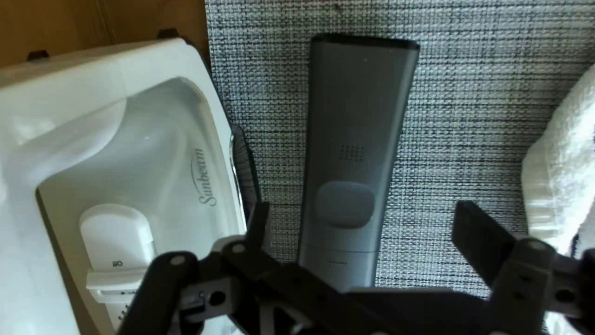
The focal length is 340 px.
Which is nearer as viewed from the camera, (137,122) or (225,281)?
(225,281)

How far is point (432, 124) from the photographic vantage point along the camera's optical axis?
192 mm

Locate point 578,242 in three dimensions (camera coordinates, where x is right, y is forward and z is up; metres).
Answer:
(0.154, 0.189, -0.040)

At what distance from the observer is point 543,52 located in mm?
176

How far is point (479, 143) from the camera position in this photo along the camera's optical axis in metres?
0.193

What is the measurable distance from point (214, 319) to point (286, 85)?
136 mm

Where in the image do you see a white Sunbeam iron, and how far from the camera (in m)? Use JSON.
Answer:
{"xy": [195, 139], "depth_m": 0.165}

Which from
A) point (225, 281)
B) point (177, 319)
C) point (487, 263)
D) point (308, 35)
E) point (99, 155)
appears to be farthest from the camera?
point (308, 35)

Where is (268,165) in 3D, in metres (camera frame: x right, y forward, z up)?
(-0.019, 0.208, 0.002)

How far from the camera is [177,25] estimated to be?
18.9 centimetres

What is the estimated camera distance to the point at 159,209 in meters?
0.167

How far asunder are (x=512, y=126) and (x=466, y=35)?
0.057 metres

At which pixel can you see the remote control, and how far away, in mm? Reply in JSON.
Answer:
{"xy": [353, 126], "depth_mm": 168}

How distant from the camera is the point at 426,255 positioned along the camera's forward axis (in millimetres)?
216

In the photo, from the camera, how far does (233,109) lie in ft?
0.657

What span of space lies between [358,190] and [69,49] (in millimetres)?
185

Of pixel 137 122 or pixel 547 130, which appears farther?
pixel 547 130

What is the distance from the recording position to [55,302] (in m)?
0.112

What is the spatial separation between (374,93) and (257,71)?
6.9 cm
